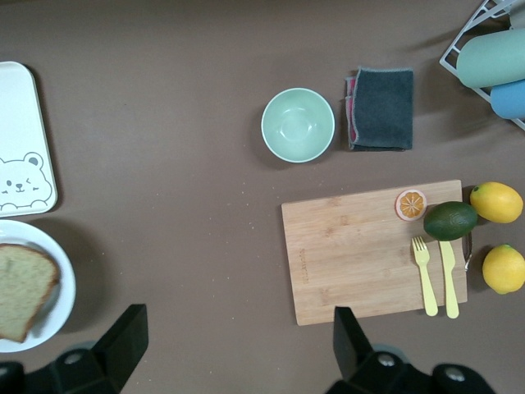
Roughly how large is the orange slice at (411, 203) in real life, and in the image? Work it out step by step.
Real size ≈ 5.7 cm
Endpoints: (411, 189), (411, 220)
Size in the image = 220 − 189 = 31 px
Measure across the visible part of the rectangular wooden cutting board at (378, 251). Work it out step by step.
Real size ≈ 23.5 cm
Endpoints: (370, 192), (387, 313)
Size in the image = √((387 − 370)² + (313 − 192)²) = 122 px
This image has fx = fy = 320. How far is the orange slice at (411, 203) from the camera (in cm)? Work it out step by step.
Depth = focal length × real size ÷ size in the image = 320 × 5.7 ÷ 31 = 58.8 cm
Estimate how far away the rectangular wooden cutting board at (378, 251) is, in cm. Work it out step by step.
Depth = focal length × real size ÷ size in the image = 320 × 23.5 ÷ 122 = 61.6 cm
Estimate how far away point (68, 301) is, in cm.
56.9
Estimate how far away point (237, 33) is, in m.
0.549
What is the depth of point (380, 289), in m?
0.599
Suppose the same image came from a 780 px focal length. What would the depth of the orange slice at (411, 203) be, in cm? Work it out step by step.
Depth = focal length × real size ÷ size in the image = 780 × 5.7 ÷ 31 = 143.4 cm
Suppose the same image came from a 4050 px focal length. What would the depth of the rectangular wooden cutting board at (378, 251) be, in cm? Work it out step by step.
Depth = focal length × real size ÷ size in the image = 4050 × 23.5 ÷ 122 = 780.1 cm
